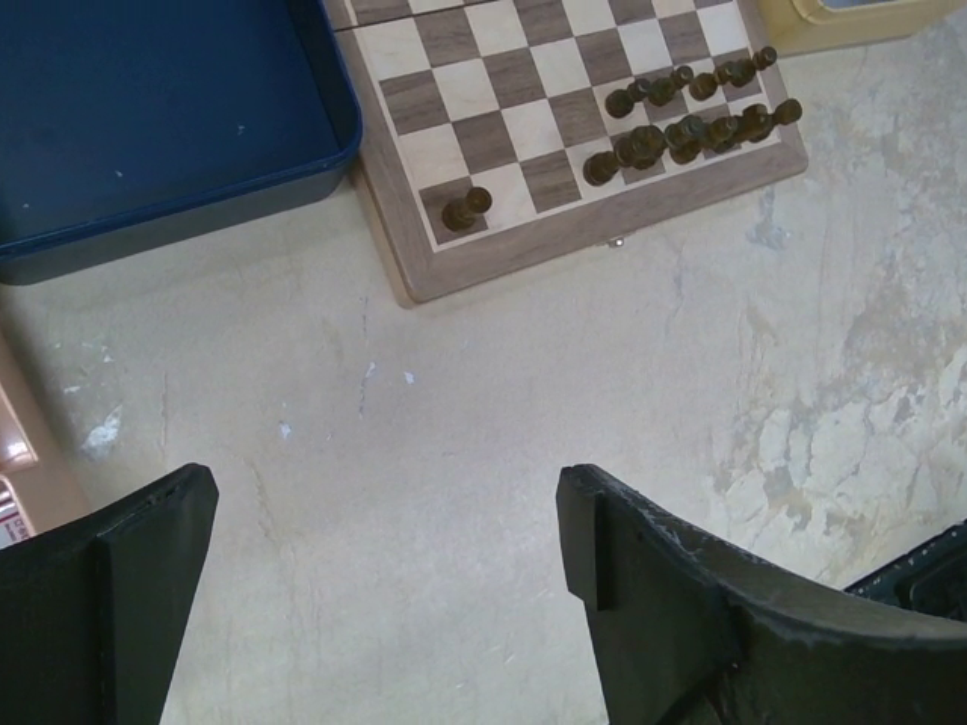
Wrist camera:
Q: Along the approach vector, what's the offset from the TCP to the dark blue tray located at 105,127? [centimeters] Return JSON.
A: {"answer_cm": 21.5}
Q: In order to align with the dark blue tray located at 105,127, should the arm translate left or right? Return JSON.
A: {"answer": "left"}
